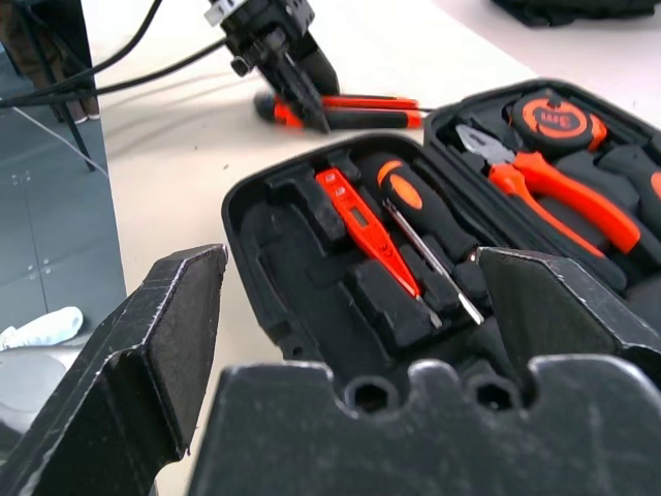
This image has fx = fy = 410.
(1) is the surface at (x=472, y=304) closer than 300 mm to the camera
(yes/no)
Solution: yes
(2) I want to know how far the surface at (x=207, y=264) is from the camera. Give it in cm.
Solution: around 8.9 cm
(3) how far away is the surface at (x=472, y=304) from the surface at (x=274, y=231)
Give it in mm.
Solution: around 122 mm
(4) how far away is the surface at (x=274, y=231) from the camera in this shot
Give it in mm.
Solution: around 255 mm
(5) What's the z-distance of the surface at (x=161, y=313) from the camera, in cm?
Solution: around 6.3 cm
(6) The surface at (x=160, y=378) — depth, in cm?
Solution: around 6.1 cm
